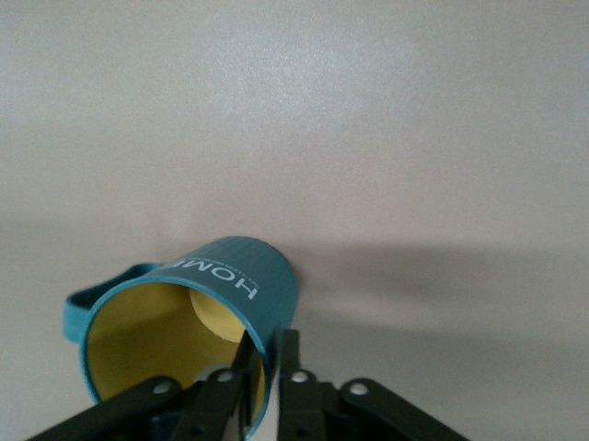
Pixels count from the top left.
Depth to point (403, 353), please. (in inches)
Around 8.9 in.
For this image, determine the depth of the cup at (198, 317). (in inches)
It's 9.0 in away.
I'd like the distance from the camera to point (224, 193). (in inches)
That's 8.9 in.
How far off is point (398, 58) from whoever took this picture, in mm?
Around 201 mm.
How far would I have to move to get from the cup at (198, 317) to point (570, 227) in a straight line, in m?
Straight line: 0.230 m.
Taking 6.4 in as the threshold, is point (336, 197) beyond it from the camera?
Yes.
